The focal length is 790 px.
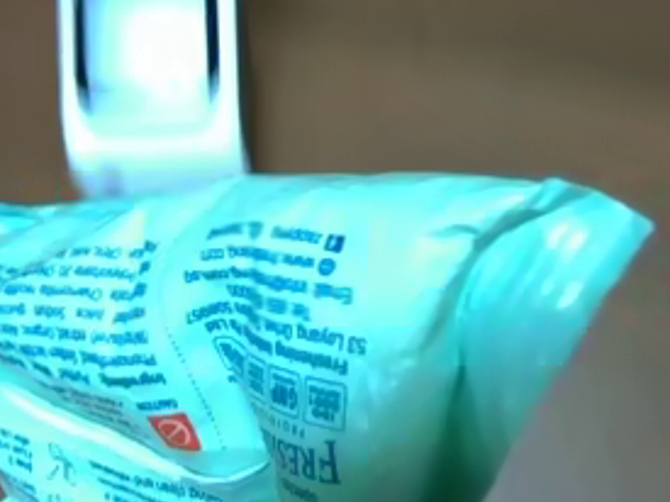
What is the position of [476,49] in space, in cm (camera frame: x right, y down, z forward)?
(8.4, -11.8, 46.9)

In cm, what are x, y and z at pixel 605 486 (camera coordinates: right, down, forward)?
(12.7, 11.0, 36.1)

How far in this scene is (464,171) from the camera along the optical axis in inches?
17.21

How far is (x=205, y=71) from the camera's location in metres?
0.39

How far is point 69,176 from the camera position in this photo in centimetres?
46.3

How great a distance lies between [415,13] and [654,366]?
24.9cm

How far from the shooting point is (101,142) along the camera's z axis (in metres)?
0.39

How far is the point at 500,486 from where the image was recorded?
0.37 metres

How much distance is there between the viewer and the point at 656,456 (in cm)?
36.4

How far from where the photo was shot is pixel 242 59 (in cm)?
44.9

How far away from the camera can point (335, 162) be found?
0.45 m

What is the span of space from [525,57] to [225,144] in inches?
7.49

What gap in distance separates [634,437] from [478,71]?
0.22 metres

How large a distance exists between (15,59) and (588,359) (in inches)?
15.15

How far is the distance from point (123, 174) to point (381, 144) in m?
0.14

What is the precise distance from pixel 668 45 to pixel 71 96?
0.33 metres

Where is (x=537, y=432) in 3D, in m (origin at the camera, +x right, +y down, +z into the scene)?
(0.098, 0.088, 0.375)

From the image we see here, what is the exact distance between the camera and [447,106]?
456mm
